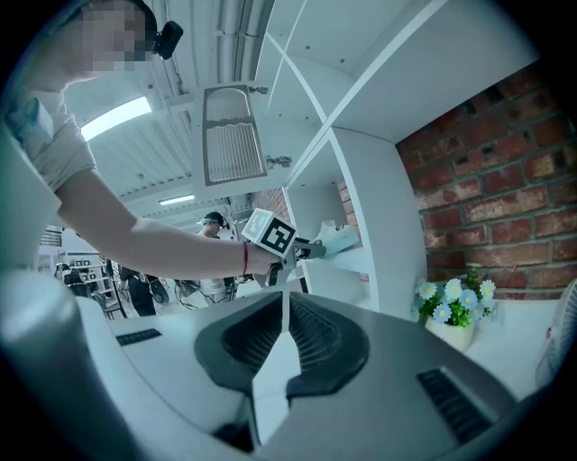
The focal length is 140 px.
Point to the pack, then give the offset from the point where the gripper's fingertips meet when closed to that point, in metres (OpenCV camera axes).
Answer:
(341, 239), offset (0.149, -0.023, 0.238)

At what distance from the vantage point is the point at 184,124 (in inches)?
54.95

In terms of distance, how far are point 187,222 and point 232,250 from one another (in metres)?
4.770

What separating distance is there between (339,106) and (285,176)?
0.316m

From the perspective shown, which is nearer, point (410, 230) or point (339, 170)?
point (410, 230)

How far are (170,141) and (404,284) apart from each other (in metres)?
2.890

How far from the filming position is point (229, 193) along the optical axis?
41.6 cm

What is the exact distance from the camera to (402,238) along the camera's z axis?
22.1 cm

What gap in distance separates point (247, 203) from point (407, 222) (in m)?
3.679

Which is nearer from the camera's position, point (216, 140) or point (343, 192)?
point (216, 140)

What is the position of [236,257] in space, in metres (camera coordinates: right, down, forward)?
(-0.089, 0.054, 0.231)

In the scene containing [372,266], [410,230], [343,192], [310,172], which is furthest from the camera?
[343,192]

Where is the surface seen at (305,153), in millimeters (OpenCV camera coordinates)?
(43, -176, 298)

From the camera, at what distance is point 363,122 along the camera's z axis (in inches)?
7.72

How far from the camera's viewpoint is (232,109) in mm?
457

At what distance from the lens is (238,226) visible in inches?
96.15

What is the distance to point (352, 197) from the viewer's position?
204 millimetres

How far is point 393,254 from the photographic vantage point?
0.206 meters
